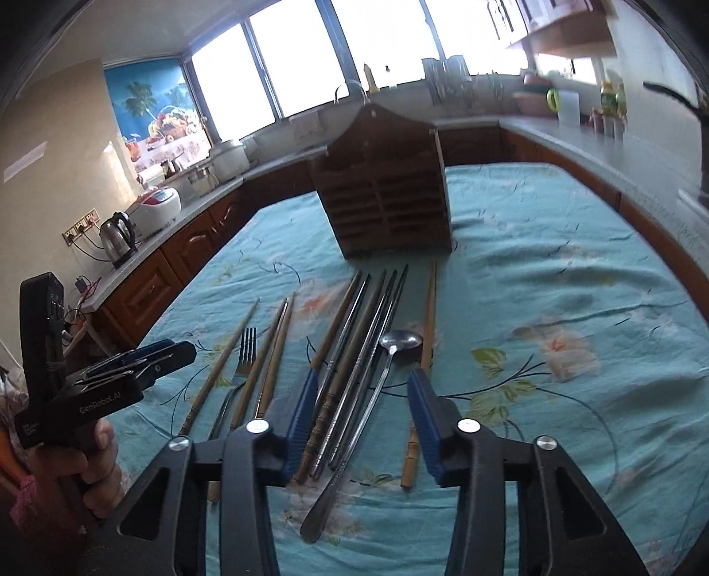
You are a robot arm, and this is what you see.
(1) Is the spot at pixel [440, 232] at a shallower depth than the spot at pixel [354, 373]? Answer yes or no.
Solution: No
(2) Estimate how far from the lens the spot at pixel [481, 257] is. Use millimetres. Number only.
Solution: 273
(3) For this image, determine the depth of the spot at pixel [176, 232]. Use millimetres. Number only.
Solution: 993
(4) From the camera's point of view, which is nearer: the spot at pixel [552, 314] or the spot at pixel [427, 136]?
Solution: spot at pixel [552, 314]
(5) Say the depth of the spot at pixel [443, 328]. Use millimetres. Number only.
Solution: 218
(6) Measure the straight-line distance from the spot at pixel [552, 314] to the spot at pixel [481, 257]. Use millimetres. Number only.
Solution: 108
